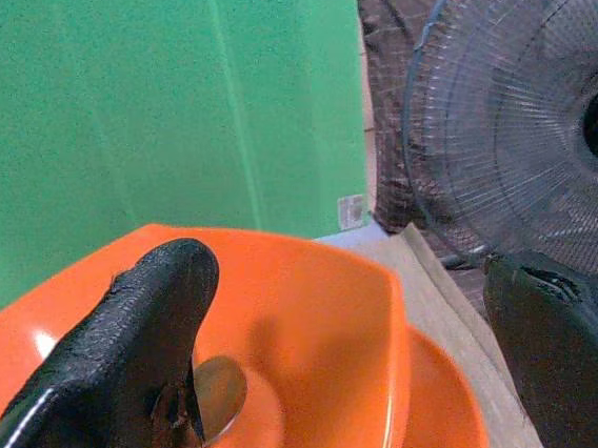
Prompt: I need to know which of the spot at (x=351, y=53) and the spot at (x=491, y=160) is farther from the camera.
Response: That would be the spot at (x=491, y=160).

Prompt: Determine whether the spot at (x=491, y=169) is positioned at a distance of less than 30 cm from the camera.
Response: No.

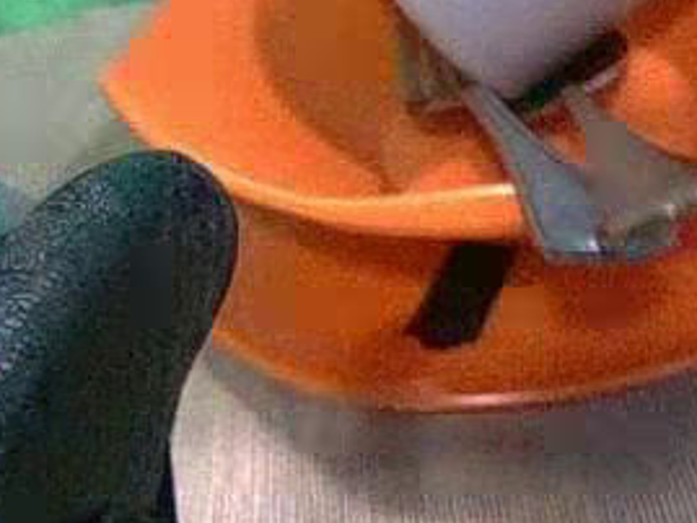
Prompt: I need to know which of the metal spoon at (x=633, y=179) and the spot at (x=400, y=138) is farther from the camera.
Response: That would be the spot at (x=400, y=138).

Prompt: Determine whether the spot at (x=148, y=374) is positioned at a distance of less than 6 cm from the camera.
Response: No.

